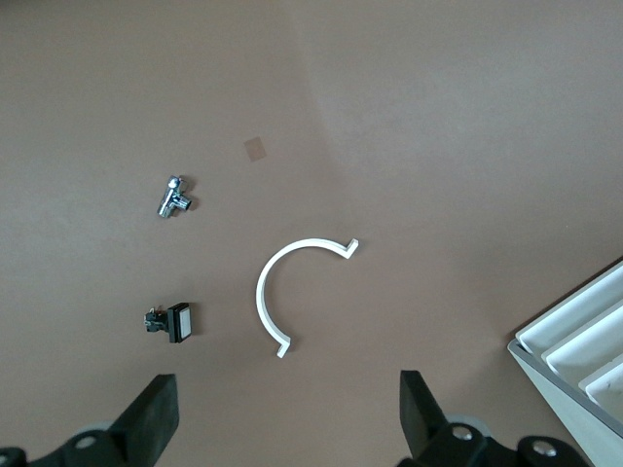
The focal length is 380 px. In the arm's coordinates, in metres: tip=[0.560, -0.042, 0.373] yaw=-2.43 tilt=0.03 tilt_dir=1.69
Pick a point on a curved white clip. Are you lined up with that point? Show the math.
Curved white clip: at (345, 252)
Going straight down, the gripper lands at: (312, 251)
Offset right in the image ≈ 0.045 m
Offset up in the image ≈ 0.001 m
Image right, in the arm's axes = (cos(yaw), sin(yaw)) = (cos(-2.43), sin(-2.43)) = (-0.757, -0.653)
Image up, in the arm's axes = (-sin(yaw), cos(yaw)) = (0.653, -0.757)
Move = offset right · image right + offset up · image up = 0.045 · (-0.757, -0.653) + 0.001 · (0.653, -0.757) = (-0.033, -0.030) m
Target = tip + move = (0.560, -0.042) + (-0.033, -0.030) = (0.527, -0.072) m
Distance to move = √((-0.033)² + (-0.030)²) = 0.045 m
Lined up (within 0.02 m)? 0.045 ≥ 0.02, so no
